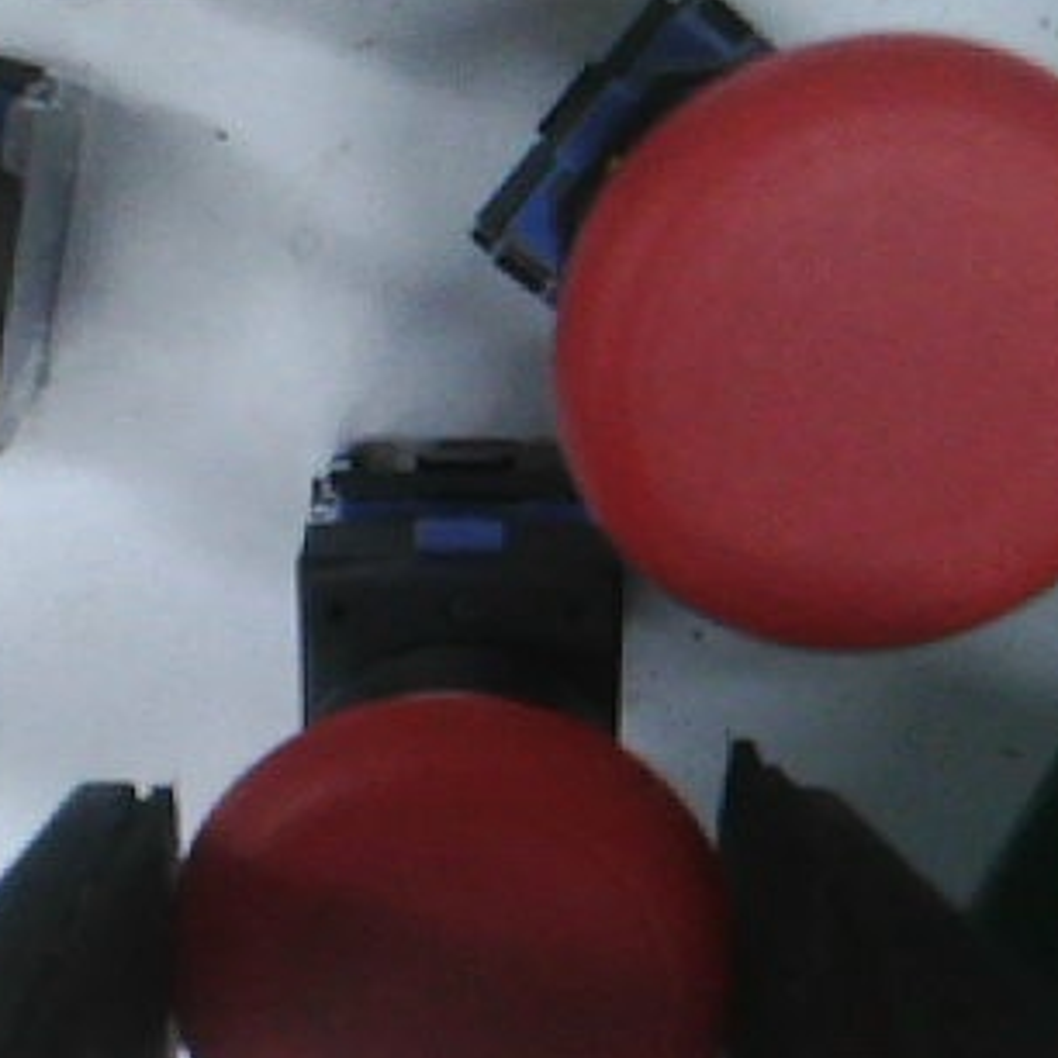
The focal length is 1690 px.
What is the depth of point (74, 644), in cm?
18.7
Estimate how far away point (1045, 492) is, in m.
0.103
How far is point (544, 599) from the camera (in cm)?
15.0
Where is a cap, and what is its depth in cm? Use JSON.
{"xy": [879, 295], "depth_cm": 9.9}
